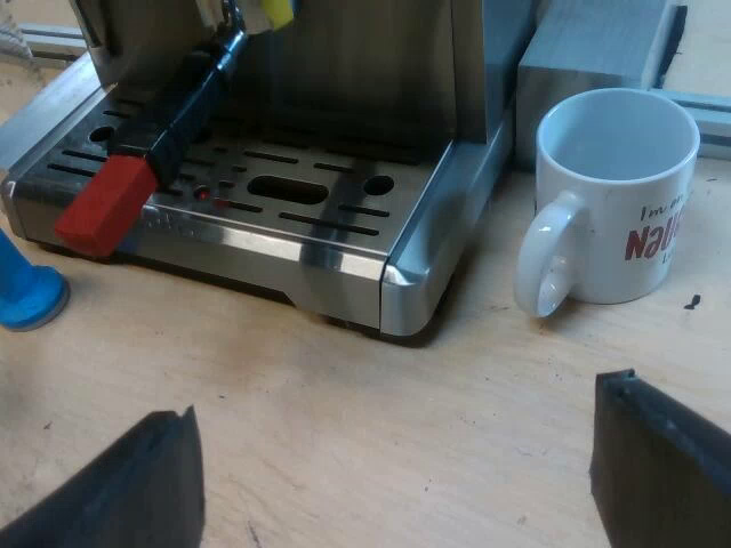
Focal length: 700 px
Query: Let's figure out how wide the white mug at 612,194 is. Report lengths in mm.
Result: Around 77 millimetres, I'd say.
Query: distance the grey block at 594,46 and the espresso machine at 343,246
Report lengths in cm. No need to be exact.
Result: ~21 centimetres
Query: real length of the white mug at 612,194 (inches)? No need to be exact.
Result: close to 5 inches
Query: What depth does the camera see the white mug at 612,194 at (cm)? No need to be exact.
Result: Close to 35 centimetres.
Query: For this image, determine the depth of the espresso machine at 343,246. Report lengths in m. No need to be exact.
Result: Roughly 0.40 metres from the viewpoint.
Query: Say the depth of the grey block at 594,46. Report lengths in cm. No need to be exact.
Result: Estimated at 45 centimetres.
